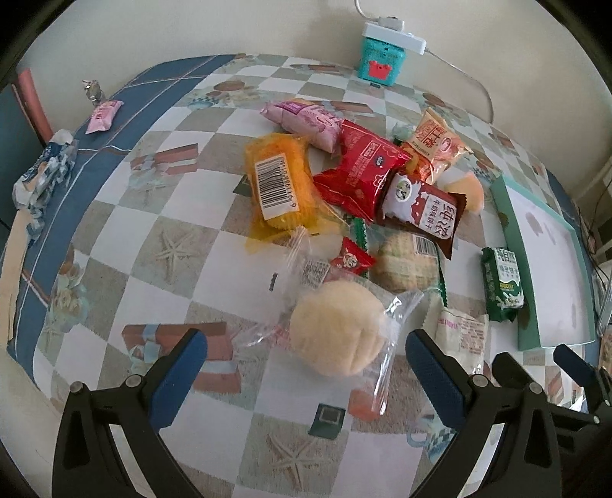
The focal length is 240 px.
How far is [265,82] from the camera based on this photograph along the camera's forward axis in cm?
29.4

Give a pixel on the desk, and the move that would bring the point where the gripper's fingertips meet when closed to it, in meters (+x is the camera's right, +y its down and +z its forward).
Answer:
(161, 215), offset (-0.131, -0.079, 0.053)

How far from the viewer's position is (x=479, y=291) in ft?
0.600

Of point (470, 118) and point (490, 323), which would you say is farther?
point (470, 118)

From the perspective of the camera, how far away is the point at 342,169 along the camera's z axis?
177mm

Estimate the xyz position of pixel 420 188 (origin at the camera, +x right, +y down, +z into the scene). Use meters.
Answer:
(0.096, -0.062, 0.171)

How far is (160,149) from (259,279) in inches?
8.18

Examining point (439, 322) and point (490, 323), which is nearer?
point (439, 322)

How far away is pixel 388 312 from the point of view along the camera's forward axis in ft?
0.419

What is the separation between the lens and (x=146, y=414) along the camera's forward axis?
1.90 inches

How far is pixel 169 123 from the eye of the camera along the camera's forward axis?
23.9 cm

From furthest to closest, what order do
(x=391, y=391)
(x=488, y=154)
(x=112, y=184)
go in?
1. (x=488, y=154)
2. (x=112, y=184)
3. (x=391, y=391)

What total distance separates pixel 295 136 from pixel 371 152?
0.219 feet

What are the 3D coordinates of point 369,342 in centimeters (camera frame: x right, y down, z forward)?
(3.5, 4.3, 12.0)

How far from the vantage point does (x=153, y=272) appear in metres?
0.162

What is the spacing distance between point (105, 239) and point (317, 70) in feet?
1.427

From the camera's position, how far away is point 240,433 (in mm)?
123

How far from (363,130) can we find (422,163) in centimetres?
6.4
